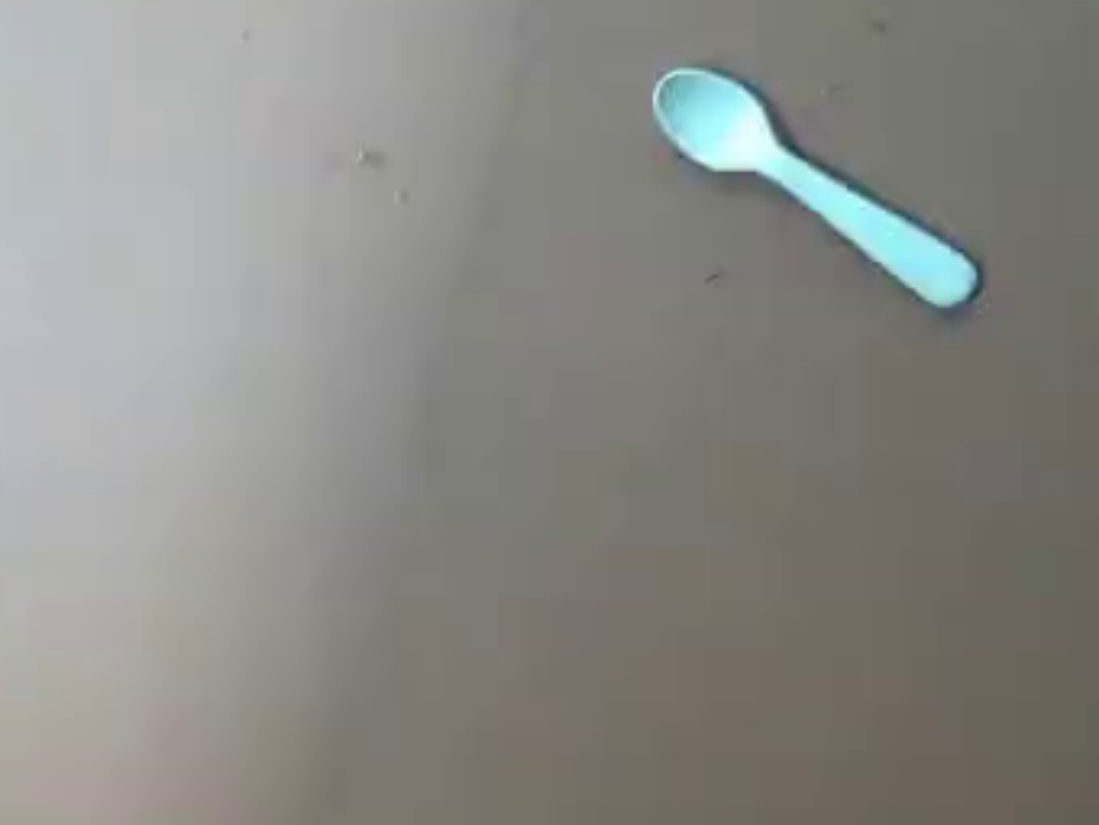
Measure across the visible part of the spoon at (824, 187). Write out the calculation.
Real span ≈ 15.7 cm
Edge pixels: (657, 86), (978, 280)
Apparent span = √((978 − 657)² + (280 − 86)²) = 375 px
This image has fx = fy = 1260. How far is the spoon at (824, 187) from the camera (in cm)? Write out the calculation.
Depth = focal length × real span ÷ apparent span = 1260 × 15.7 ÷ 375 = 52.8 cm
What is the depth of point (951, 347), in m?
0.534
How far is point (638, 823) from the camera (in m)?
0.623
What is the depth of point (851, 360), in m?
0.541
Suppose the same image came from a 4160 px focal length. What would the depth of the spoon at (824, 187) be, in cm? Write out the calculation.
Depth = focal length × real span ÷ apparent span = 4160 × 15.7 ÷ 375 = 174.2 cm
